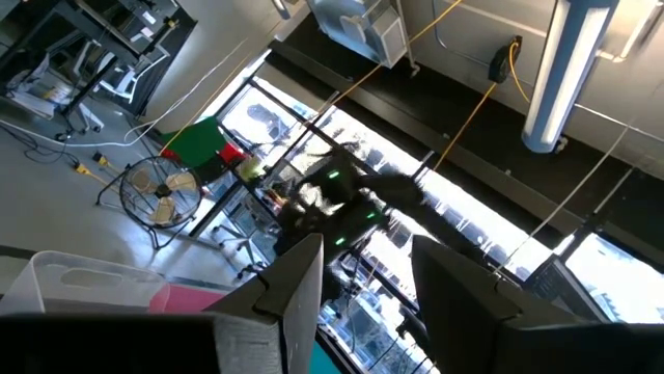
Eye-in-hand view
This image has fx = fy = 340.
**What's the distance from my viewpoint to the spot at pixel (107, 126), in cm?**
367.9 cm.

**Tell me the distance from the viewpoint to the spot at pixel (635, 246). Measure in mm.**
2720 mm.

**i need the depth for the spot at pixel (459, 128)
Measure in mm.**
3501 mm.

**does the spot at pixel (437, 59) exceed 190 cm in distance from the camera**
Yes.

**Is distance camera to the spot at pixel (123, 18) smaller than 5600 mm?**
Yes.

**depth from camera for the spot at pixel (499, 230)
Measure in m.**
3.208 m.

